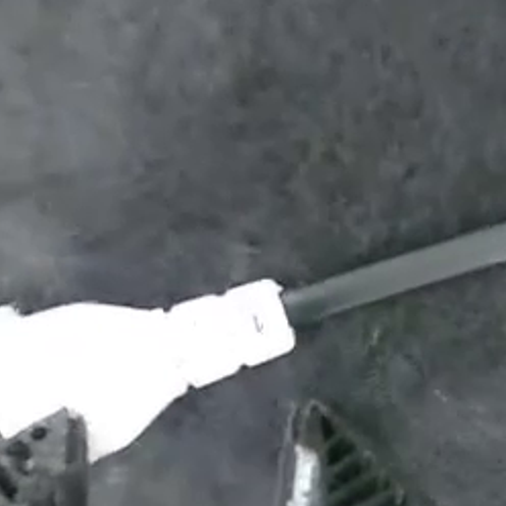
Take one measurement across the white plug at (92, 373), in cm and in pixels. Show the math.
Real span ≈ 2.0 cm
Endpoints: (85, 302), (101, 457)
Span in the image = √((101 - 85)² + (457 - 302)²) = 156 px
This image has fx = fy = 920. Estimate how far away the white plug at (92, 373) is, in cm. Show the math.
Depth = focal length · real span / span in the image = 920 · 2.0 / 156 = 11.8 cm
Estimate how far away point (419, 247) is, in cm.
11.7
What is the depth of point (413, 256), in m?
0.12
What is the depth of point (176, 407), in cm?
13.0
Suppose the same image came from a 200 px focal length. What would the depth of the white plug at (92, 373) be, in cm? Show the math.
Depth = focal length · real span / span in the image = 200 · 2.0 / 156 = 2.6 cm
